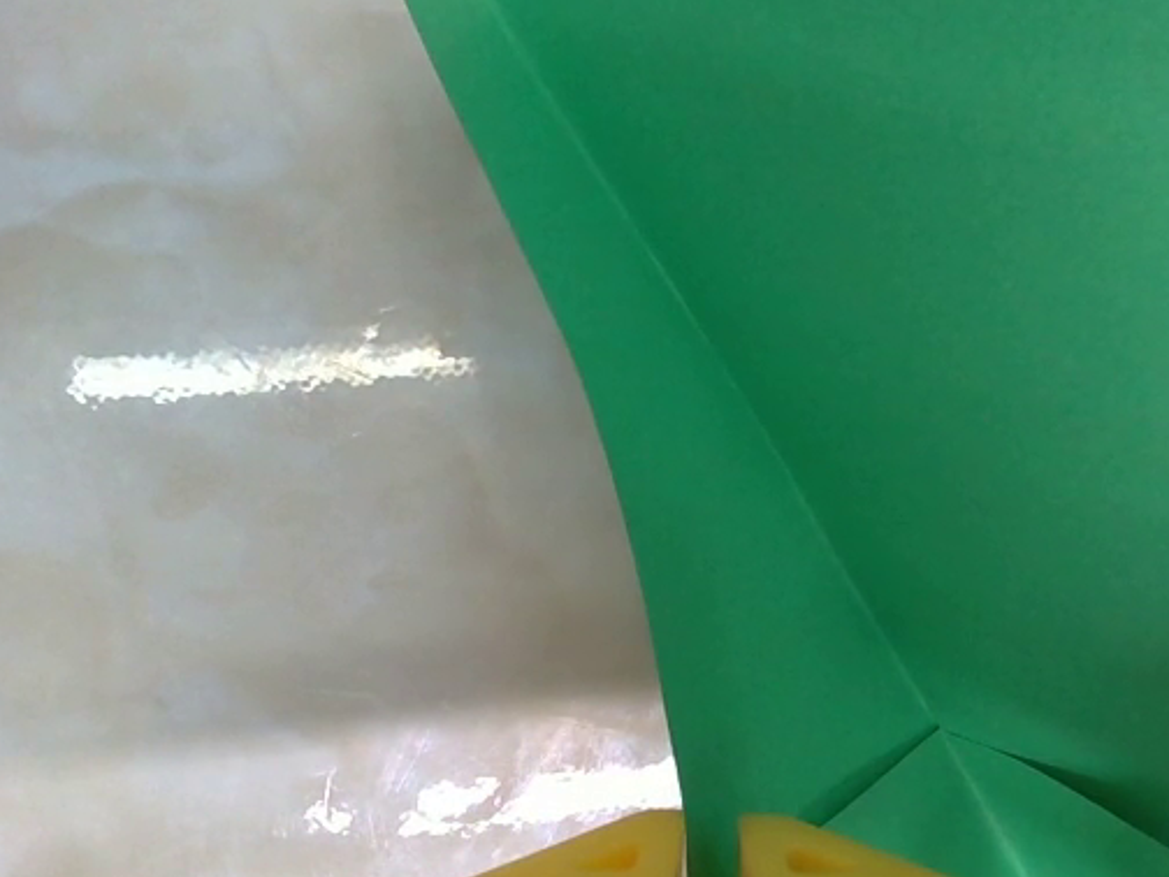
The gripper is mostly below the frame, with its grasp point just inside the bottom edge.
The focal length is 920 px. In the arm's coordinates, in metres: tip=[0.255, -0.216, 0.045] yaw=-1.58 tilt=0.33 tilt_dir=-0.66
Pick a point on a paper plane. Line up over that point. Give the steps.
Paper plane: at (979, 423)
Spot straight below the gripper: (691, 790)
Gap right in the image ≈ 0.036 m
Gap up in the image ≈ 0.042 m
Image right, in the arm's axes = (cos(yaw), sin(yaw)) = (cos(-1.58), sin(-1.58)) = (-0.009, -1.000)
Image up, in the arm's axes = (-sin(yaw), cos(yaw)) = (1.000, -0.009)
Move = gap right * image right + gap up * image up = 0.036 * (-0.009, -1.000) + 0.042 * (1.000, -0.009) = (0.042, -0.036) m
Target = tip + move = (0.255, -0.216) + (0.042, -0.036) = (0.297, -0.252) m
Length of the move = sqrt(0.042^2 + (-0.036)^2) = 0.055 m
Already lined up (within 0.02 m)? 0.055 >= 0.02, so no
